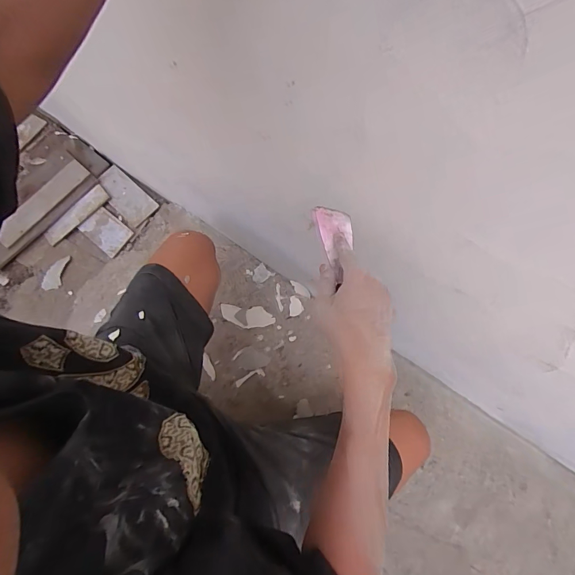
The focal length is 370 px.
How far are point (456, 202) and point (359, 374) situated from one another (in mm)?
208

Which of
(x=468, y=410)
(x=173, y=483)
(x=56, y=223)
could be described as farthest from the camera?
(x=56, y=223)

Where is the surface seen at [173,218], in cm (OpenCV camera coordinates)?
(-29.7, -18.0, 97.2)

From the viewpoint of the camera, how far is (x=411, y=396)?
0.823 metres

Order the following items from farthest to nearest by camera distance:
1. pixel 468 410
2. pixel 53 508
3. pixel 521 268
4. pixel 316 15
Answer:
pixel 468 410, pixel 521 268, pixel 316 15, pixel 53 508

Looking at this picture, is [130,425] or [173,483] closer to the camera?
[173,483]

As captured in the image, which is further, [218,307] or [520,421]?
[218,307]

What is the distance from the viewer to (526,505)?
75.0cm

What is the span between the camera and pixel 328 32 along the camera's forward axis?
0.332 metres

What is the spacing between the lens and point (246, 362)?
0.849 m

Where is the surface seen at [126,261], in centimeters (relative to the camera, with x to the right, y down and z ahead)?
(-41.4, -6.7, 95.5)

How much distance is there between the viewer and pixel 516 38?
0.245 meters

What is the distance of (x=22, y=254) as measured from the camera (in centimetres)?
96.3

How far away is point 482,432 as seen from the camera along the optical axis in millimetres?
795

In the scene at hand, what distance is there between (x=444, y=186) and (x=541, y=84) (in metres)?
0.118

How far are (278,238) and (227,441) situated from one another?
0.391 m

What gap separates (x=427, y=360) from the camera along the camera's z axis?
731 millimetres

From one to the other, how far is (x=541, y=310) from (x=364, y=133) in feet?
0.952

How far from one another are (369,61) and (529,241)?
0.235 metres

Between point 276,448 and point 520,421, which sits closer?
point 276,448

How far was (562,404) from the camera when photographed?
0.577 metres

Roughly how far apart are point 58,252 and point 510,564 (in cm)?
123.8

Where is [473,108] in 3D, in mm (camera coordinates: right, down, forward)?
(151, -145, 301)
